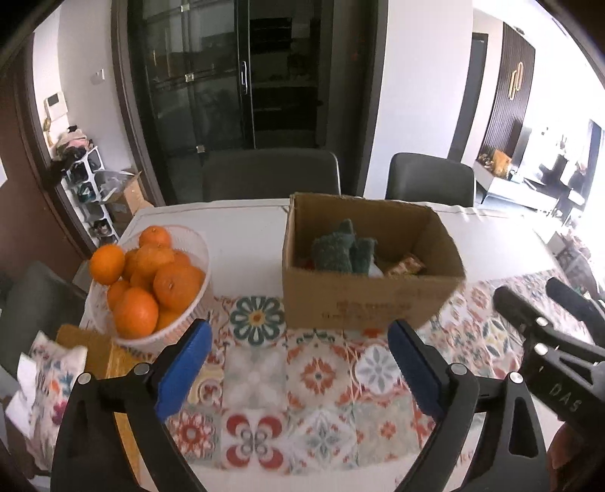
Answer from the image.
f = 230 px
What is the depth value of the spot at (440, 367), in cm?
~7.0 cm
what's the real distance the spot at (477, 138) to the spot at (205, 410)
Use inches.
~127.7 in
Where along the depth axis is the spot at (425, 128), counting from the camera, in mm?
~1159 mm
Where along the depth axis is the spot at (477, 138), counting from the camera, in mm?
~1898 mm
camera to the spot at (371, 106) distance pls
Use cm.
~108.5 cm
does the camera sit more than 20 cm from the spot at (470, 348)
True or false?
true
